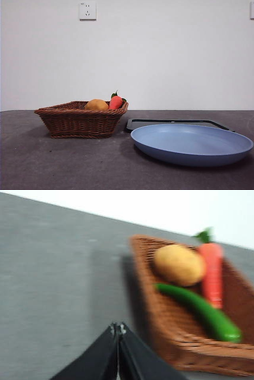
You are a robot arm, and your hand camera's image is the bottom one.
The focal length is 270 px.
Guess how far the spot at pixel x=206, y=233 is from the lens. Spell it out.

Fifty-two centimetres.

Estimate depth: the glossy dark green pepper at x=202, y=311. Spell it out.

Thirty-eight centimetres.

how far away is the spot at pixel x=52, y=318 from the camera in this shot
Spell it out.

Thirty-two centimetres.

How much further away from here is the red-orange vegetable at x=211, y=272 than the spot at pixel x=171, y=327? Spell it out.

Eighteen centimetres.

